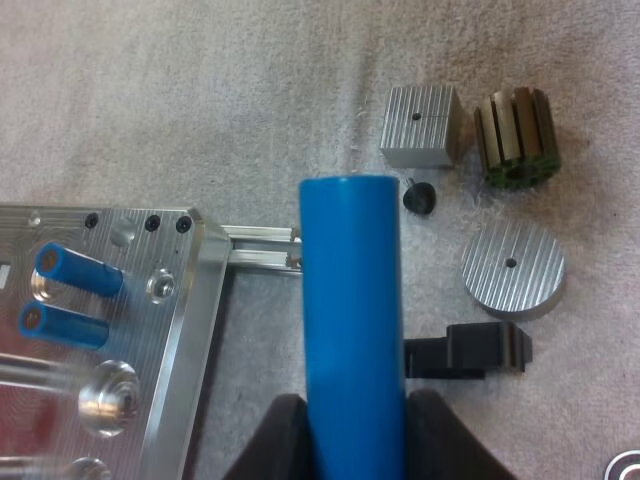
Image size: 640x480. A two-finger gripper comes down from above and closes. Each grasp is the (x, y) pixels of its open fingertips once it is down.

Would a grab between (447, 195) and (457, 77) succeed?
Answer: Yes

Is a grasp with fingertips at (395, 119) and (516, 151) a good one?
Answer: No

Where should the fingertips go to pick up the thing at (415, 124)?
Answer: [[378, 176], [471, 93]]

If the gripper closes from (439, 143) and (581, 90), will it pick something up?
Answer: No

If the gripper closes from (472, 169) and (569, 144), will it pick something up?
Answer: Yes

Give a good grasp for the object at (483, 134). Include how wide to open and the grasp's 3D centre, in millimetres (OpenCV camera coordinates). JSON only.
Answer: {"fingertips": [[478, 197], [555, 97]], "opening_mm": 69, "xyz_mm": [101, -57, 334]}

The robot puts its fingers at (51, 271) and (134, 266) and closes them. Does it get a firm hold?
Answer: Yes

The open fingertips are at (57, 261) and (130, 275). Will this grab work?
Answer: Yes

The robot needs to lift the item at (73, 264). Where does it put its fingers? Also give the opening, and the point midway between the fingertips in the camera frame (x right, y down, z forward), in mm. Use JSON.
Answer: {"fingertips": [[68, 297], [107, 246]], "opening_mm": 34, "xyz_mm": [-133, 11, 332]}

